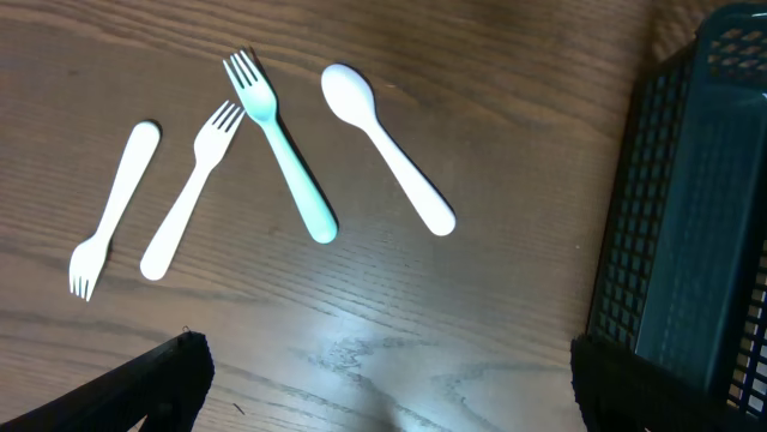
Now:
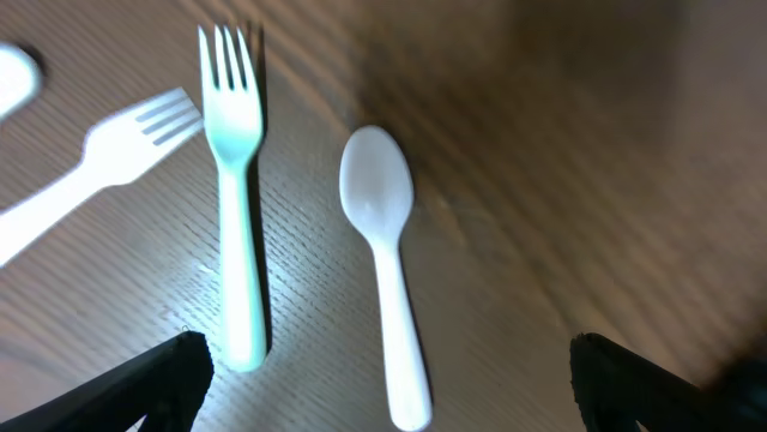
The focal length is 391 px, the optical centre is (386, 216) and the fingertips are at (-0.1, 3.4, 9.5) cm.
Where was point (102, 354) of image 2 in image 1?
[248, 274]
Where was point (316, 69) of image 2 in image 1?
[287, 51]
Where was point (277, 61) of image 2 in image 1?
[266, 59]
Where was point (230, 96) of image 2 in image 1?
[251, 88]
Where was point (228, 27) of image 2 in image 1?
[235, 53]
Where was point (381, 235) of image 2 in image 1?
[365, 120]
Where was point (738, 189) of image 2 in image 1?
out of view
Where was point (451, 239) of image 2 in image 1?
[406, 103]
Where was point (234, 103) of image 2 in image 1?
[254, 90]
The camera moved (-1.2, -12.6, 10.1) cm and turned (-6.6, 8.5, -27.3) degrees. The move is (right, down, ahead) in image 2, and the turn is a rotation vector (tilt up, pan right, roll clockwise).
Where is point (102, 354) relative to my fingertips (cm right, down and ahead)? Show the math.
In image 1: (248, 274)
Lens distortion: small
With the camera's turn undone = (248, 274) rotated by (6.6, -8.5, 27.3) degrees = (179, 144)
Parallax in y = 144 - 354 = -210 px
Pixels from centre = 144 - 216 = -72 px
Depth = (focal length * move down - pixels from centre * move ahead) / parallax = (391 * (-12.6) - (-72) * 10.1) / (-210) = (-4926.6 - (-727.2)) / (-210) = -4199.4 / (-210) = 20.0 cm
Right of the camera: about -14.8 cm
Down from the camera: about 7.2 cm
Offset = (right, down, depth) - fingertips = (-14.8, 7.2, 20.0) - (-0.1, 3.4, 9.5) = (-14.7, 3.8, 10.5) cm
Would the fingertips close on that exact spot? no
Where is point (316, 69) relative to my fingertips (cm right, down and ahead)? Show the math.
In image 1: (287, 51)
Lens distortion: small
With the camera's turn undone = (287, 51) rotated by (6.6, -8.5, 27.3) degrees = (325, -55)
Parallax in y = -55 - 69 = -124 px
Pixels from centre = -55 - 216 = -271 px
Depth = (focal length * move down - pixels from centre * move ahead) / parallax = (391 * (-12.6) - (-271) * 10.1) / (-124) = (-4926.6 - (-2737.1)) / (-124) = -2189.5 / (-124) = 17.7 cm
Right of the camera = (x - centre x) * depth / focal length = (316 - 386) * 17.7 / 391 = -3.2 cm
Down from the camera = (y - centre y) * depth / focal length = (69 - 216) * 17.7 / 391 = -6.7 cm
Offset = (right, down, depth) - fingertips = (-3.2, -6.7, 17.7) - (-0.1, 3.4, 9.5) = (-3.1, -10.1, 8.2) cm
Would the fingertips close on that exact spot? no
